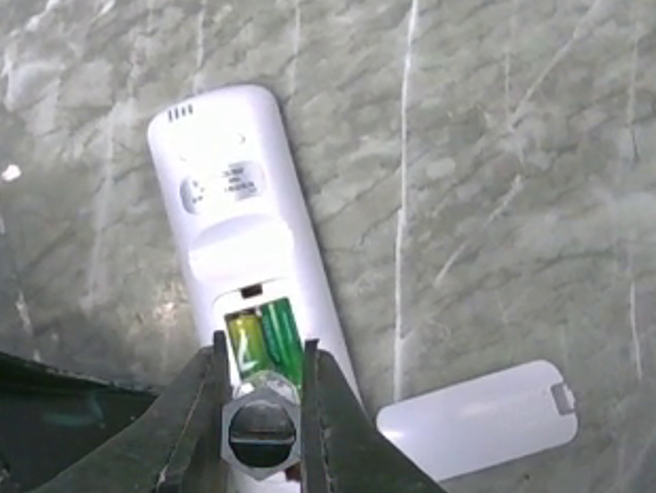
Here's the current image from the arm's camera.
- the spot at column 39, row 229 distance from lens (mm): 291
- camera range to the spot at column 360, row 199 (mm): 284
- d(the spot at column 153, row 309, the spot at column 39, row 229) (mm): 51
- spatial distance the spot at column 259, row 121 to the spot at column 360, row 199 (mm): 43
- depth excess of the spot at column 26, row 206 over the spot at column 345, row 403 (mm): 179
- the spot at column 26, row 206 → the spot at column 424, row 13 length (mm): 155
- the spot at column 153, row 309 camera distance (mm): 284
